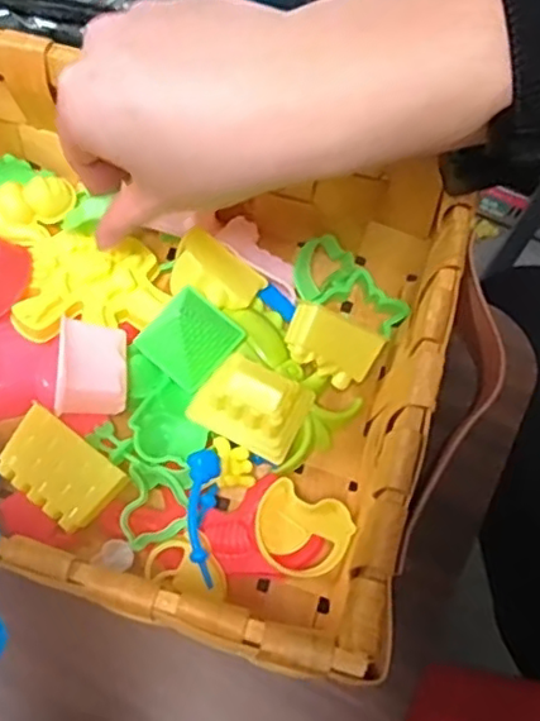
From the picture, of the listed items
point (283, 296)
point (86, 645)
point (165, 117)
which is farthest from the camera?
point (283, 296)

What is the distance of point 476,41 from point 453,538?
221mm

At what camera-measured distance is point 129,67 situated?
25.7cm

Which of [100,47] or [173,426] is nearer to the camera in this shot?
[100,47]

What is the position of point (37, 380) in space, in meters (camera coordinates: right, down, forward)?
(-0.120, 0.010, 0.358)

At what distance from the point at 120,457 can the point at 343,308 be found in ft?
0.497

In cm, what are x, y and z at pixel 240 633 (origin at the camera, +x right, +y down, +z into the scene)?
(-1.0, 9.3, 24.1)

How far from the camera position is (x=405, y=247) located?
404mm

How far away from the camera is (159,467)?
1.103ft

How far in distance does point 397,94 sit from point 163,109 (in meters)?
0.080

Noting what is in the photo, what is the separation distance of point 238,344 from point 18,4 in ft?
2.301

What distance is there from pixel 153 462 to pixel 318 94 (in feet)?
0.592

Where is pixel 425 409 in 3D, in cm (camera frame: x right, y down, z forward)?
(5.8, 1.9, 28.2)

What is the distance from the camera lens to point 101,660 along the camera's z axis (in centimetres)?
32.0

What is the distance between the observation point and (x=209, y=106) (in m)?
0.250

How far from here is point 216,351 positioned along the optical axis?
1.149 feet

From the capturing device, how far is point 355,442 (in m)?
0.370

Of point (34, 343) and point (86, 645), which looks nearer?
point (86, 645)

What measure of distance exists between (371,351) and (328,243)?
0.072 metres

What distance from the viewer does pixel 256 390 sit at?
0.329m

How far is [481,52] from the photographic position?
0.747 ft

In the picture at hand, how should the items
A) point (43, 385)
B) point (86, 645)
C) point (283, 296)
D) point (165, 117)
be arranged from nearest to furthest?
point (165, 117) < point (86, 645) < point (43, 385) < point (283, 296)
